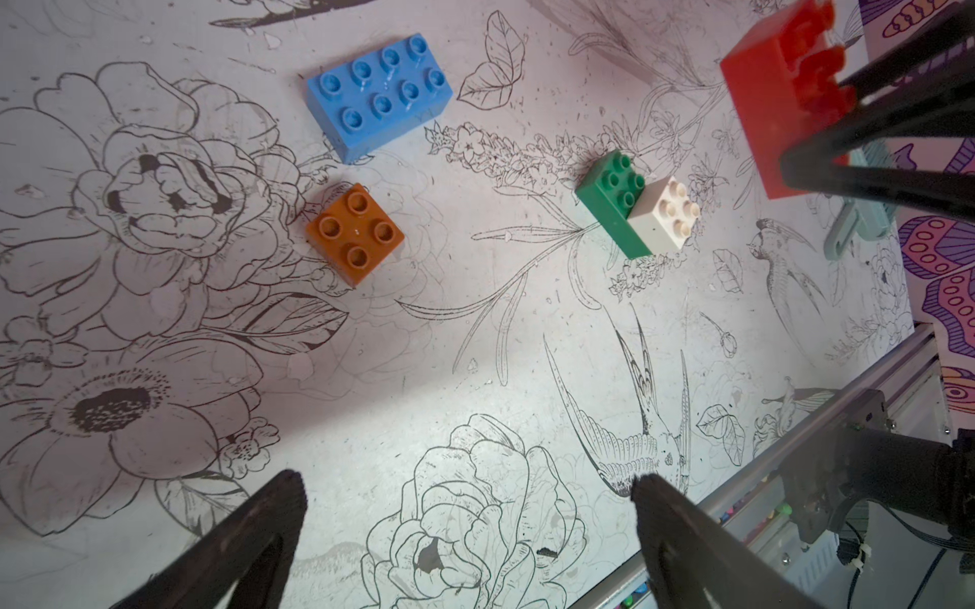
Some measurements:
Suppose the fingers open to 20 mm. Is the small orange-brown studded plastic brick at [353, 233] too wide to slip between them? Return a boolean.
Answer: true
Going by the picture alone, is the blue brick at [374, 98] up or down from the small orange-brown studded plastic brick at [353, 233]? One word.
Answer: up
